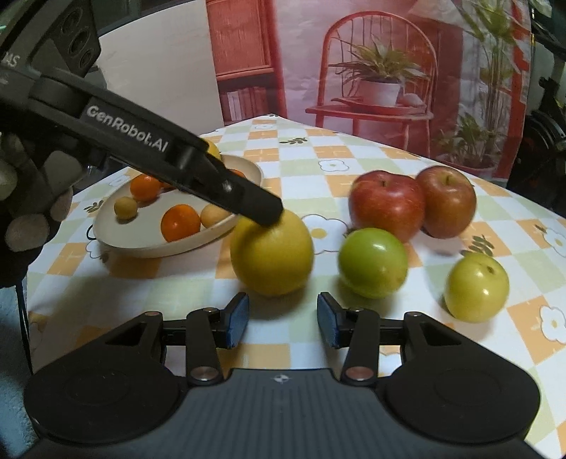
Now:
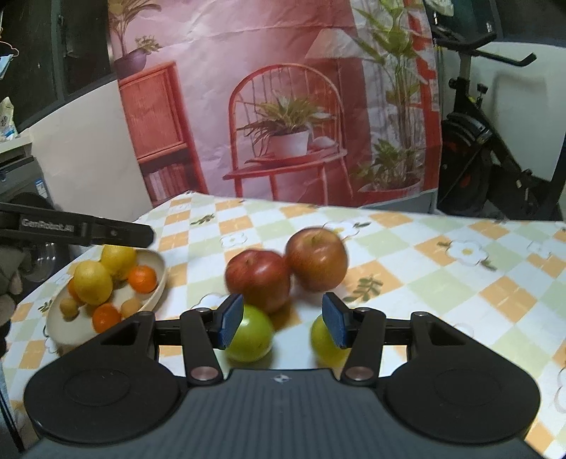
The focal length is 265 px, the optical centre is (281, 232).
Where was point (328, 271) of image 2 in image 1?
[459, 216]
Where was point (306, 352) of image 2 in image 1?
[429, 300]
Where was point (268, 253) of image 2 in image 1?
[407, 179]
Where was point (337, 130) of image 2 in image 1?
[428, 91]
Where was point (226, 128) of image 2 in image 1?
[317, 62]
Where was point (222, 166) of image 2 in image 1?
[307, 98]
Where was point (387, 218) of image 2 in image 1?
[487, 186]
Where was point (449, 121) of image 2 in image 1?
[532, 117]
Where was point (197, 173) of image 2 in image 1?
[280, 100]
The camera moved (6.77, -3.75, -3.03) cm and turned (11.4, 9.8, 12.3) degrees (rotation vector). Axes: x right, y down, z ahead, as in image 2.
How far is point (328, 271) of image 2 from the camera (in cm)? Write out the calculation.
Match in image 1: (459, 216)
Lens distortion: too large to triangulate
Estimated depth ≈ 23.1 cm
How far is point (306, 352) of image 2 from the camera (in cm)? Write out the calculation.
Match in image 1: (429, 300)
Lens distortion: too large to triangulate
Estimated depth ≈ 19.8 cm
